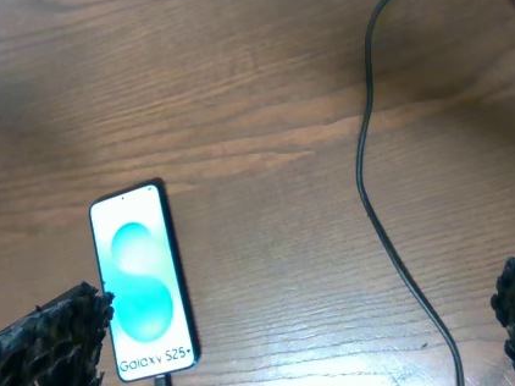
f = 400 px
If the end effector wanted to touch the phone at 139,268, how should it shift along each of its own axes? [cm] Left by 12.6 cm, then down by 15.2 cm, then forward by 20.0 cm.
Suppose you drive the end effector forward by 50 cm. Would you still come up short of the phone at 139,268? No.
